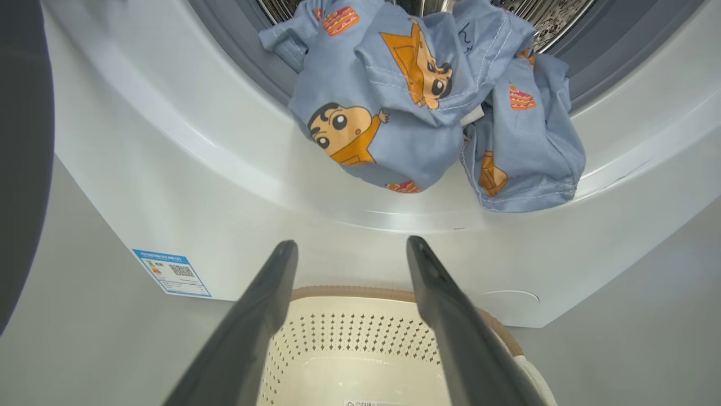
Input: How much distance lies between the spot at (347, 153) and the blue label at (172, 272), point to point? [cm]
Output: ~32.7cm
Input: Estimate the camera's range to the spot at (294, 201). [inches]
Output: 10.2in from the camera.
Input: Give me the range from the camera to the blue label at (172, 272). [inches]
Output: Roughly 13.7in from the viewpoint.
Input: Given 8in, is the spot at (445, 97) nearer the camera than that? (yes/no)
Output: yes
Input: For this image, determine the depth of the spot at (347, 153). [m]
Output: 0.146m.
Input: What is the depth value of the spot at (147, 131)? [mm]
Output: Somewhere near 202mm.
